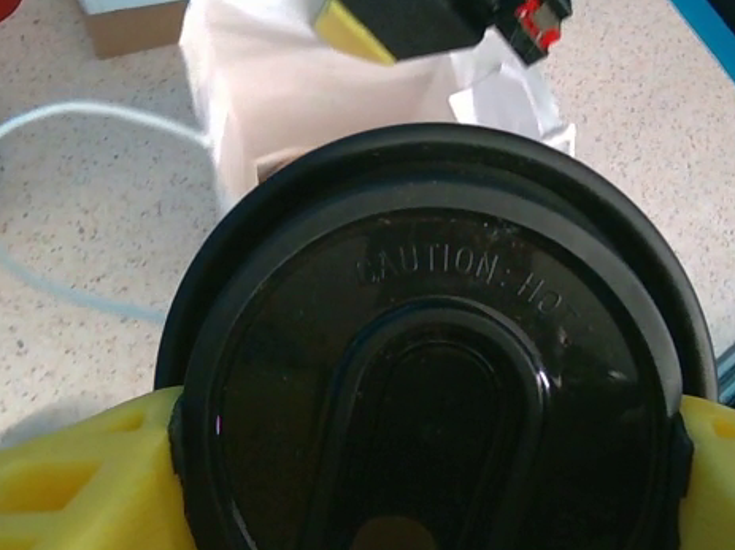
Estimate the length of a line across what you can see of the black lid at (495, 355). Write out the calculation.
Real size ≈ 8.2 cm
Edge pixels: (161, 354), (710, 356)
Size in pixels = √((710 - 161)² + (356 - 354)²) = 549 px
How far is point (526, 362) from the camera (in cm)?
8.2
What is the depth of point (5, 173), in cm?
44.6
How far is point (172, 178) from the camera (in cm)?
47.7
